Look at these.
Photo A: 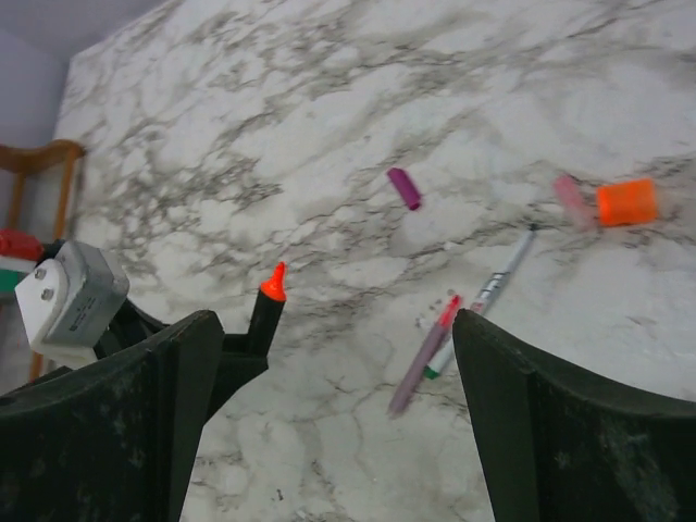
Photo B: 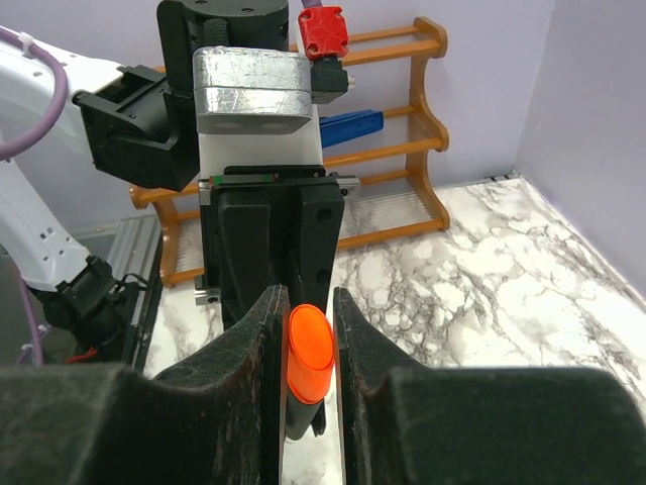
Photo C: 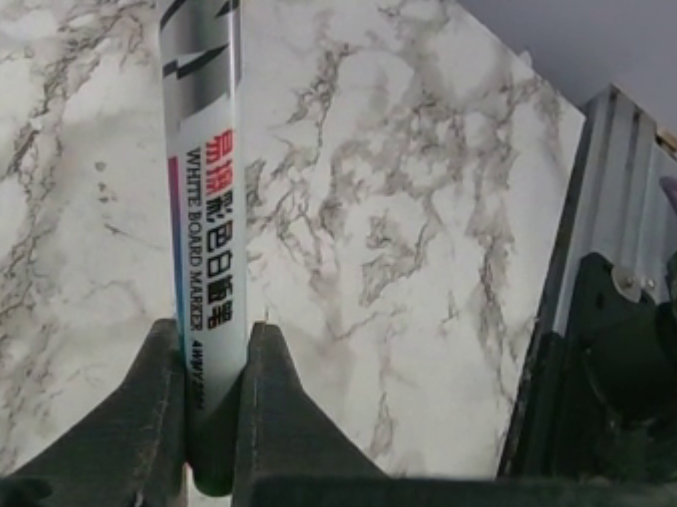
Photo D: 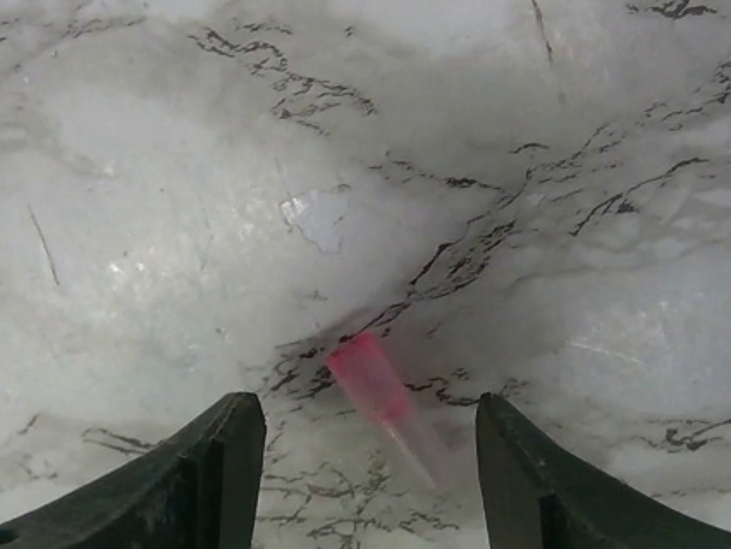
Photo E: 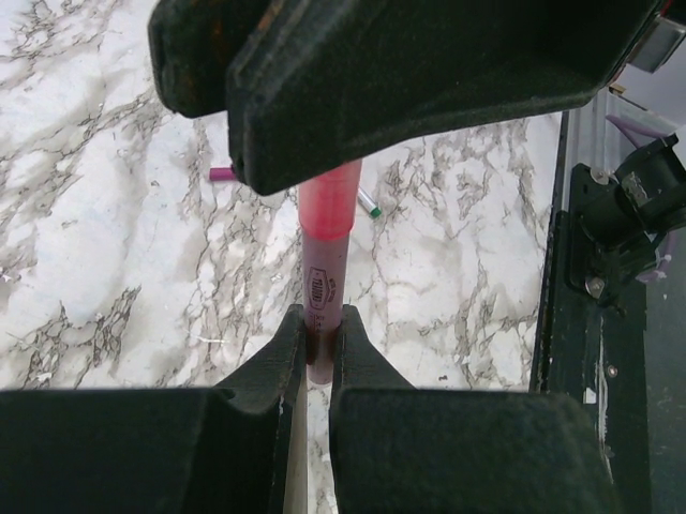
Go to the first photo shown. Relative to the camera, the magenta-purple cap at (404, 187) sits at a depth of 14 inches.
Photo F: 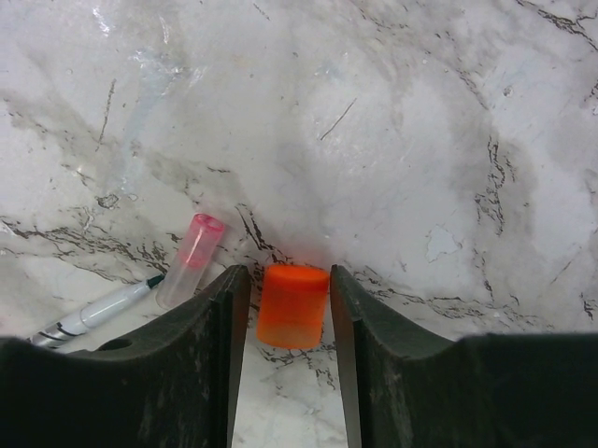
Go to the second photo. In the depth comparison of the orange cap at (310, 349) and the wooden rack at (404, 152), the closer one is the orange cap.
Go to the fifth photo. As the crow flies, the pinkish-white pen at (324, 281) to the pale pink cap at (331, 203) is 1 inch.
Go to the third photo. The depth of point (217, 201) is 4 inches.
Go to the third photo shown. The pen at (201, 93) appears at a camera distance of 4 inches.
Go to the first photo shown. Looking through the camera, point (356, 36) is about 17 inches away.
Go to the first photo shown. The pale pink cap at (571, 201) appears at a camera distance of 12 inches.
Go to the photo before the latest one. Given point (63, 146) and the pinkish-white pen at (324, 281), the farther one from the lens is point (63, 146).
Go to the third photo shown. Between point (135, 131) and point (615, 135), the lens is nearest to point (135, 131).
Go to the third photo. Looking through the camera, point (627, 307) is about 23 inches away.
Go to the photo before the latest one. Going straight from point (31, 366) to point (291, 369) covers 12 inches.
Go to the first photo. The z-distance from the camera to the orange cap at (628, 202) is 10 inches.
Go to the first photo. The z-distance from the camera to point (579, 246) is 11 inches.
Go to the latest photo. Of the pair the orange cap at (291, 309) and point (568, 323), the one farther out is point (568, 323).
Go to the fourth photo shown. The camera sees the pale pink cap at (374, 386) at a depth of 6 inches.
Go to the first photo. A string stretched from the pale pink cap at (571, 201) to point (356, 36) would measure 11 inches.
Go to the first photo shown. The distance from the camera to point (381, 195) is 15 inches.
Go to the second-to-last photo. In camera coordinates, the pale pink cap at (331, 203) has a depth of 3 inches.
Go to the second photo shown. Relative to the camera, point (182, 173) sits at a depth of 10 inches.
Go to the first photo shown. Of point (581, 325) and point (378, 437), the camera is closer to point (581, 325).
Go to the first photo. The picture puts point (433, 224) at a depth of 14 inches.
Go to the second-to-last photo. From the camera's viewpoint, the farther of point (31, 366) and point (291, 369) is point (31, 366).
